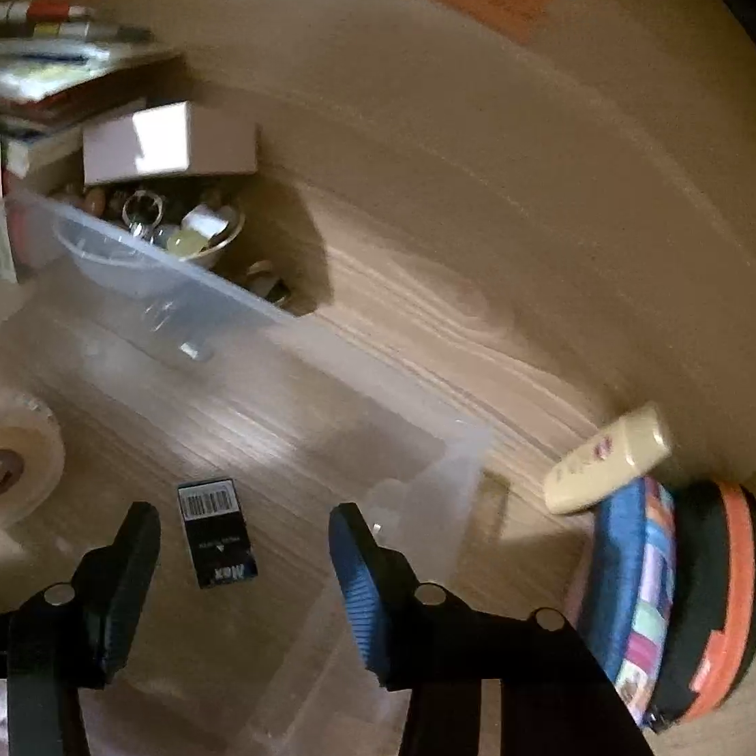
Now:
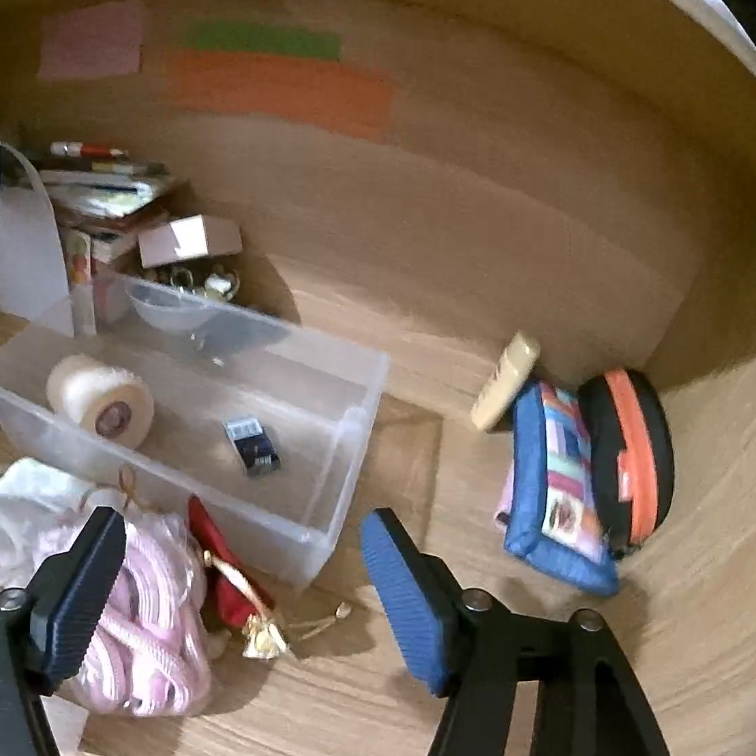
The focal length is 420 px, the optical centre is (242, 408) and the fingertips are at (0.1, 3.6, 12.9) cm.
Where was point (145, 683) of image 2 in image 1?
out of view
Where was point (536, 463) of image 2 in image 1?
[623, 616]
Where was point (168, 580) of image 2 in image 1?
out of view
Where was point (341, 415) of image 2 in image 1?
[373, 481]
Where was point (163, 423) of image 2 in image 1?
[81, 465]
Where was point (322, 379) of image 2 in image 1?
[350, 405]
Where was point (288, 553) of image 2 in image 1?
out of view
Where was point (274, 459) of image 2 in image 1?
[248, 569]
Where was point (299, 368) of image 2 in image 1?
[317, 382]
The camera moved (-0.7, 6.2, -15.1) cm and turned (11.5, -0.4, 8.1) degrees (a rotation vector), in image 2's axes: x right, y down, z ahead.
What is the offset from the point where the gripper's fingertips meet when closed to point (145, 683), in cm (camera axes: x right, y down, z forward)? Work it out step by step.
Same point in image 1: out of view, so can't triangulate
Estimated depth ≈ 16.9 cm
Right of the camera ≈ -4.7 cm
Down from the camera ≈ 13.4 cm
Offset = (right, down, depth) - fingertips = (-4.7, 13.4, 16.9) - (0.1, 3.6, 12.9) = (-4.8, 9.8, 4.0) cm
Between the fingers? no
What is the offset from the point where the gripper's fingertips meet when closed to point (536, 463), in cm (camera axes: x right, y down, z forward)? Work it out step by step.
Same point in image 1: (623, 616)
Lens distortion: too large to triangulate
Estimated depth ≈ 25.9 cm
Right of the camera ≈ 22.2 cm
Down from the camera ≈ 4.1 cm
Offset = (right, down, depth) - fingertips = (22.2, 4.1, 25.9) - (0.1, 3.6, 12.9) = (22.1, 0.5, 13.0) cm
Between the fingers? no
